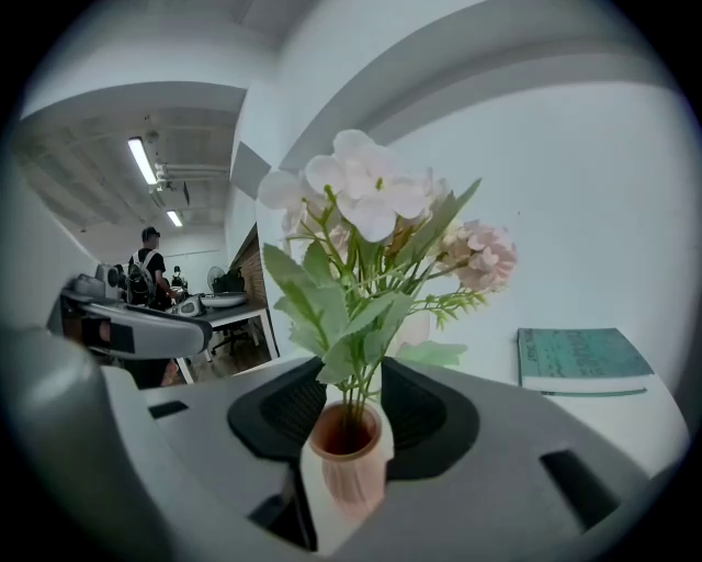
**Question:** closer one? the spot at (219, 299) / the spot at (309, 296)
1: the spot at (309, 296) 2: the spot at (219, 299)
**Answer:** 1: the spot at (309, 296)

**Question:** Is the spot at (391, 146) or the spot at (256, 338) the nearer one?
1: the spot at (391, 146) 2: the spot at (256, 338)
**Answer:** 1: the spot at (391, 146)

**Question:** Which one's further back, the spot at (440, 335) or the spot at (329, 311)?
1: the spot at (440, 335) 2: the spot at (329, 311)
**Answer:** 1: the spot at (440, 335)

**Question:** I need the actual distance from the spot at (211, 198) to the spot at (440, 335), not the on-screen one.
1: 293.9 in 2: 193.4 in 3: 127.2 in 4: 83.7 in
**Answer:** 2: 193.4 in

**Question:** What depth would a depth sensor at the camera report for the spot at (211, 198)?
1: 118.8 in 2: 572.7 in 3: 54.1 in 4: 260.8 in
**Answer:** 1: 118.8 in

